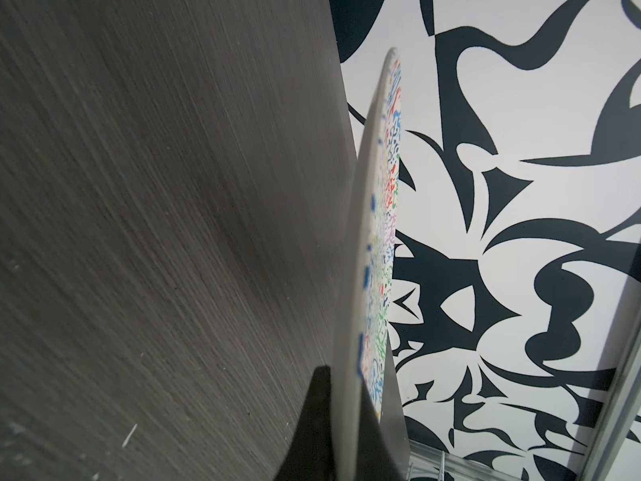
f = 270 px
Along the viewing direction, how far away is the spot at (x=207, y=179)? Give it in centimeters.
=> 19.1
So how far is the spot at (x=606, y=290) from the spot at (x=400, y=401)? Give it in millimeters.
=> 501
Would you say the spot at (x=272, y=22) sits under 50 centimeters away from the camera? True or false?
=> True.
